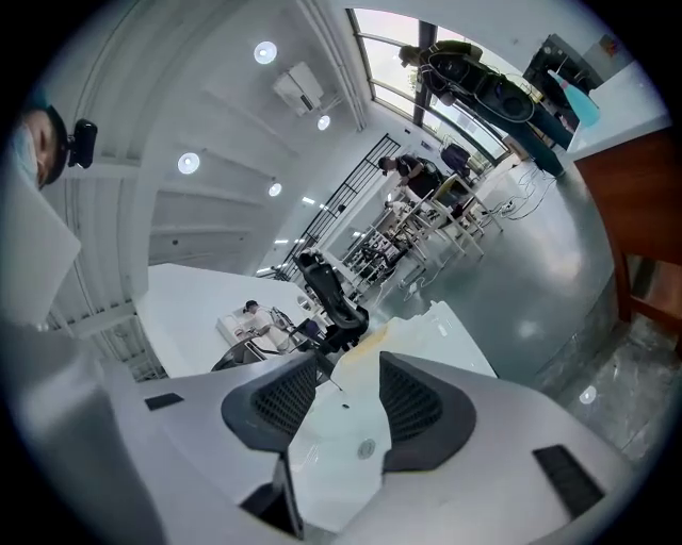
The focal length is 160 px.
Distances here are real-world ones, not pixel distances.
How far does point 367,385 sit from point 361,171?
680.1 centimetres

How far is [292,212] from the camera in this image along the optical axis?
6.86 metres

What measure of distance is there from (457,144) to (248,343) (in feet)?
20.29

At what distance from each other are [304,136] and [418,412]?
699.5cm

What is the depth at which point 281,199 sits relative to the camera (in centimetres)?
635.6

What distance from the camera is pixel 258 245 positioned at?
23.015 feet

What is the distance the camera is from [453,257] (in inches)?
68.20

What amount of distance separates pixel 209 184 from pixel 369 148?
579.5cm

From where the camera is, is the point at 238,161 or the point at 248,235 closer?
the point at 238,161

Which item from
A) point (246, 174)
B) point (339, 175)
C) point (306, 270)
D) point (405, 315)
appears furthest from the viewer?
point (339, 175)

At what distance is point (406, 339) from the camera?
32.2cm

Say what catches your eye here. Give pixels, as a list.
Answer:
- bottle (582, 104)

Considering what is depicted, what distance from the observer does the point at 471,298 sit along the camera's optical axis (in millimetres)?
936

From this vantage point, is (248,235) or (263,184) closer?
(263,184)

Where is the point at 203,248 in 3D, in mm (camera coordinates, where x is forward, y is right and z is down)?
(5029, -5492, -948)

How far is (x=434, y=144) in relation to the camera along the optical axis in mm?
3744

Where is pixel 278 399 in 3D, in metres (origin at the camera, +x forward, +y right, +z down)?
(0.066, -0.033, 0.065)

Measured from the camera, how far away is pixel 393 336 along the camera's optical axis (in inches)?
13.44
